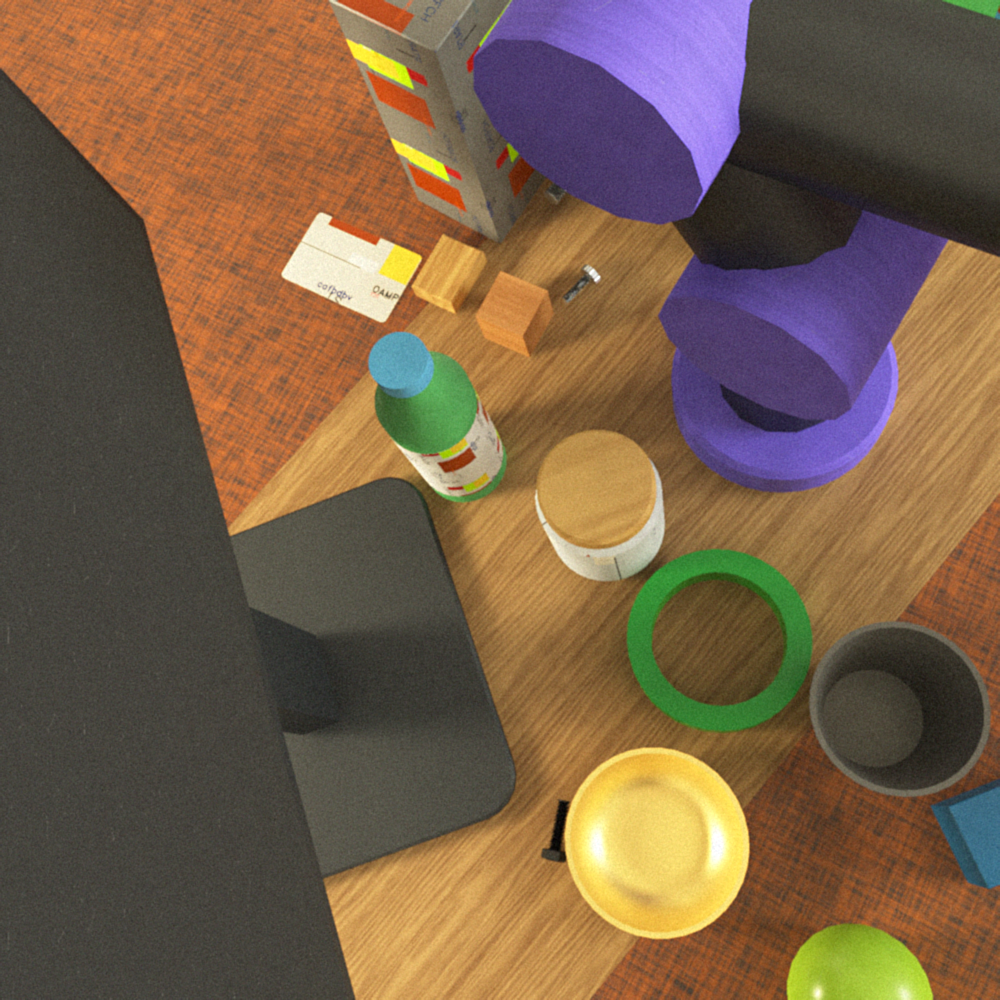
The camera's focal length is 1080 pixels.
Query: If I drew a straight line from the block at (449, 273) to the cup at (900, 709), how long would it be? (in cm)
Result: approximately 38.5 cm
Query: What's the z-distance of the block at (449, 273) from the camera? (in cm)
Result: approximately 70.8 cm
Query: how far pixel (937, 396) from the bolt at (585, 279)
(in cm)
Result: approximately 22.9 cm
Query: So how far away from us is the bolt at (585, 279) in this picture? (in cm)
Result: approximately 69.9 cm
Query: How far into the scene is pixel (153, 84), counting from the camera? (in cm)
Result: approximately 80.9 cm
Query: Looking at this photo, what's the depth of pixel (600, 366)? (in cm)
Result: approximately 69.1 cm
